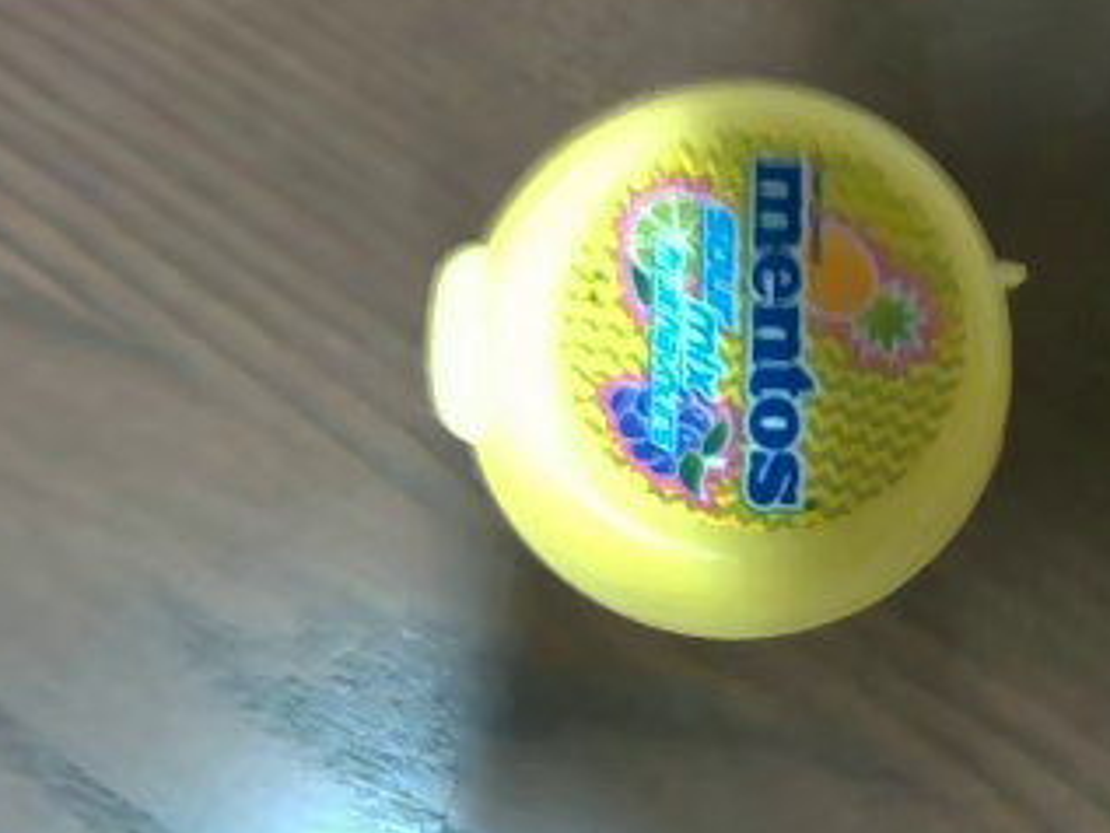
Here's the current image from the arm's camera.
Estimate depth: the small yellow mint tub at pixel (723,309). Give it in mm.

106

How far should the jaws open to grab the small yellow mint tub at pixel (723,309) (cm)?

5.3

